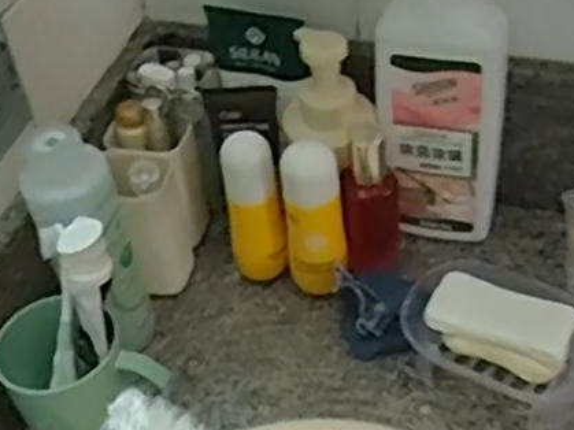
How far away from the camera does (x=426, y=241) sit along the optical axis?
0.798 m

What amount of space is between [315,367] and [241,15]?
0.289 metres

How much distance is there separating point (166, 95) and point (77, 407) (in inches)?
10.47

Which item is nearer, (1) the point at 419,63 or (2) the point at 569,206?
(1) the point at 419,63

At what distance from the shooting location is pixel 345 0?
2.430 ft

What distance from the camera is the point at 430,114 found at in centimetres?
71.2

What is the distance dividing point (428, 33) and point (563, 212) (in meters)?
0.236

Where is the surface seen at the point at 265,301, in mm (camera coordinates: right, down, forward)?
(-19, 74, 780)

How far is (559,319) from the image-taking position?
26.35 inches

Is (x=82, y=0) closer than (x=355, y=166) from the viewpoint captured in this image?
No

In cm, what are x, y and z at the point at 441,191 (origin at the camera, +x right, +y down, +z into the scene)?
(12.9, -2.0, 76.2)

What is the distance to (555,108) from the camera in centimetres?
73.7

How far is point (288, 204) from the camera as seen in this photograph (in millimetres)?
710

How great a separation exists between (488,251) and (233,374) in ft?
0.805

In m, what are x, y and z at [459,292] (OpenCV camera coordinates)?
(0.131, 0.059, 0.690)

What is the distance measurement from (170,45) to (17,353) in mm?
300

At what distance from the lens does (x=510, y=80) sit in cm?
72.4

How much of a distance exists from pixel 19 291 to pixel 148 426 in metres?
0.225

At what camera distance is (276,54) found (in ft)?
2.435

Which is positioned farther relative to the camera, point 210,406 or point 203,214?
point 203,214

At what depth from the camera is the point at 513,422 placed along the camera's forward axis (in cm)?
67.7
